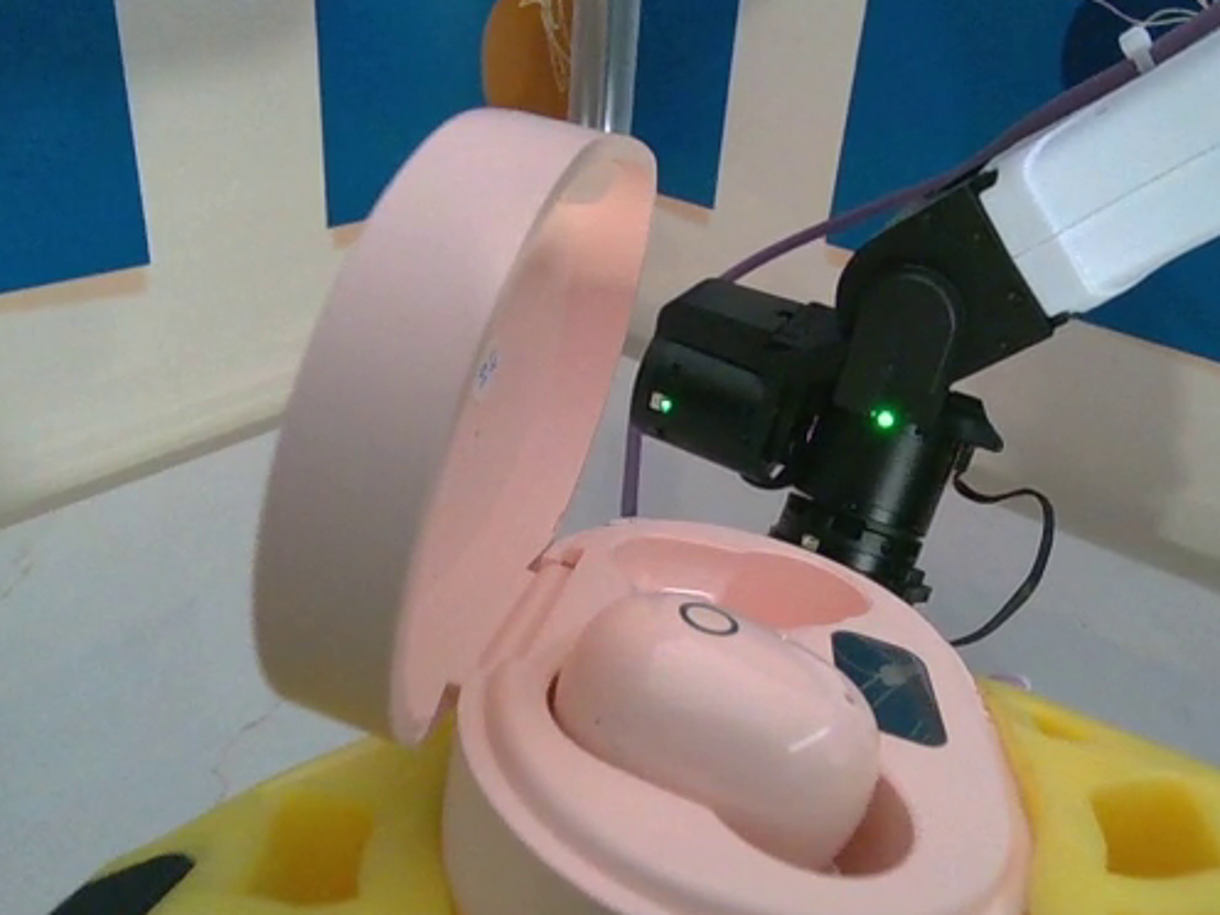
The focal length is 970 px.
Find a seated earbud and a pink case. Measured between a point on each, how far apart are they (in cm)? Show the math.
Seated earbud: pixel (716, 731), depth ≈ 6.6 cm
Pink case: pixel (756, 903), depth ≈ 5.7 cm
Offset in the image plane ≈ 0.8 cm
Depth offset = 6.6 - 5.7 = 0.9 cm
Distance = √(offset in the image plane² + depth offset²) = √(0.8² + 0.9²) = 1.2 cm
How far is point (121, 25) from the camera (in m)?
0.532
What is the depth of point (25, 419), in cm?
55.2
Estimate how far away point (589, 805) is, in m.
0.062
